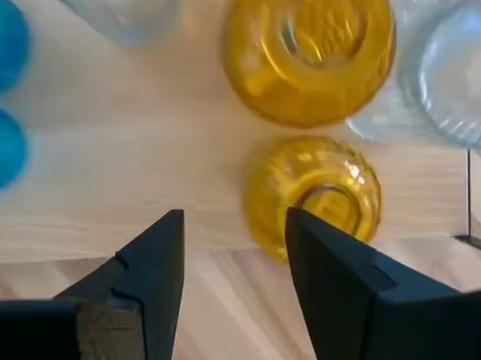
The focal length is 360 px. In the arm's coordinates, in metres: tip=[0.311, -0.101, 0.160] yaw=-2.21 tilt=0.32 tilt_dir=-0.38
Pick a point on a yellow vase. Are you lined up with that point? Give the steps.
Yellow vase: pixel (310, 38)
Where the gripper would land: (236, 181)
Offset right in the picture: about 0.025 m
Offset up in the picture: about 0.061 m
Picture right, in the arm's axes = (cos(yaw), sin(yaw)) = (cos(-2.21), sin(-2.21)) = (-0.597, -0.803)
Picture up, in the arm's axes = (-sin(yaw), cos(yaw)) = (0.803, -0.597)
Move = offset right * picture right + offset up * picture up = 0.025 * (-0.597, -0.803) + 0.061 * (0.803, -0.597) = (0.034, -0.056) m
Target = tip + move = (0.311, -0.101) + (0.034, -0.056) = (0.345, -0.157) m
Distance to move = sqrt(0.034^2 + (-0.056)^2) = 0.066 m
Lined up (within 0.02 m)? 0.066 >= 0.02, so no
